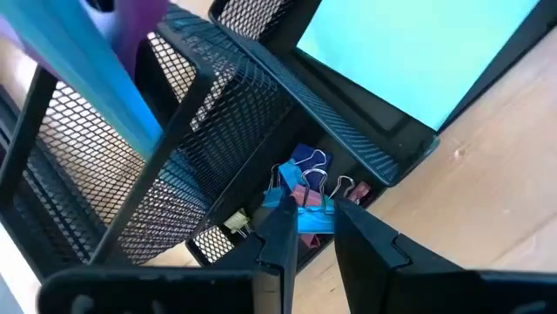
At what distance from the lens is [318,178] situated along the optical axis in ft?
0.51

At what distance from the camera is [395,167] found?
12.8 centimetres

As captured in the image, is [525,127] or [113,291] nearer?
[113,291]

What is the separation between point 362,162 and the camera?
0.11 metres

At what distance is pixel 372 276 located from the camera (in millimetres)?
62

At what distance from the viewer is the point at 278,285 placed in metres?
0.05

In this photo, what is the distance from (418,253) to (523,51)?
113 millimetres

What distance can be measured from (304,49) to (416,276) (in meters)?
0.13

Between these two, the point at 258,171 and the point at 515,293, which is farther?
the point at 258,171

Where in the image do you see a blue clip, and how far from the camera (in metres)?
[306,219], 0.108 metres

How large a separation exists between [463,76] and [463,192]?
5.4 cm

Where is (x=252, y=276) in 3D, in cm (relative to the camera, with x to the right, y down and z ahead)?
(-0.3, 1.4, 3.4)

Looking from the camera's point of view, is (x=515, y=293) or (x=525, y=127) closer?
(x=515, y=293)

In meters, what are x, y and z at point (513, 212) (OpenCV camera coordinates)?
(0.106, 0.024, 0.127)

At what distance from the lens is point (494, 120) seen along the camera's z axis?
12.7 centimetres

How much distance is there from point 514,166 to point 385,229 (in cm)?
9.4

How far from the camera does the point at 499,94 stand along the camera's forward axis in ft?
0.41

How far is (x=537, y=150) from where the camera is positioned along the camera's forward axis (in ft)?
0.40
